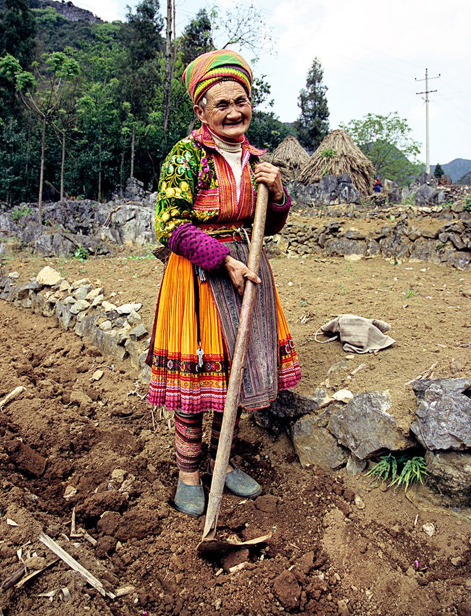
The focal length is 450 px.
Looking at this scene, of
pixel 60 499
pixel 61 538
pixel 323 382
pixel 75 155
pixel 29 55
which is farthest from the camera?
pixel 29 55

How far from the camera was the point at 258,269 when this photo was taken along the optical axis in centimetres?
204

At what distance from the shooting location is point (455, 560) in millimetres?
1809

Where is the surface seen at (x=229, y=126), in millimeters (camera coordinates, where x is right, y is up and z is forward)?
(-25, 806, 1991)

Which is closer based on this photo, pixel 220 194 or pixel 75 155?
pixel 220 194

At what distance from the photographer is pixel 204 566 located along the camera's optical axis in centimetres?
180

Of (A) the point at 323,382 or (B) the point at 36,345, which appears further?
(B) the point at 36,345

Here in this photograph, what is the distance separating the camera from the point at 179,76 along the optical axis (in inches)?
886

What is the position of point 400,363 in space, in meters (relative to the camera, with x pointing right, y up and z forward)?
(0.95, -0.32, 2.58)

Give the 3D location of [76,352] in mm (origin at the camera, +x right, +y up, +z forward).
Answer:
(-1492, -420, 4195)

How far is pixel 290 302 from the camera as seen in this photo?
4.09 m

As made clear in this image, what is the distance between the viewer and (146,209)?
1062 centimetres

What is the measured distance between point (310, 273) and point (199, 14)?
20.2 metres

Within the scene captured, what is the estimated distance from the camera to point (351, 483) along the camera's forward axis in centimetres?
228

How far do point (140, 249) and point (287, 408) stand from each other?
738 cm

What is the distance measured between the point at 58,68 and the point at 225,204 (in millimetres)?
12856

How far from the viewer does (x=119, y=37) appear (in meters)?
34.0

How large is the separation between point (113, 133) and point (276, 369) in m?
16.8

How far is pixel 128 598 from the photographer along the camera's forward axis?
161 cm

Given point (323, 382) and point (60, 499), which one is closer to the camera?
point (60, 499)

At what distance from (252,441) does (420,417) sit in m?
1.04

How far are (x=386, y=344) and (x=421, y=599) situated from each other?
139cm

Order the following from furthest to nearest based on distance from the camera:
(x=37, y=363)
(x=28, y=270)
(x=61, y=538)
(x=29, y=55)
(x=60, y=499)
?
(x=29, y=55) > (x=28, y=270) > (x=37, y=363) > (x=60, y=499) > (x=61, y=538)
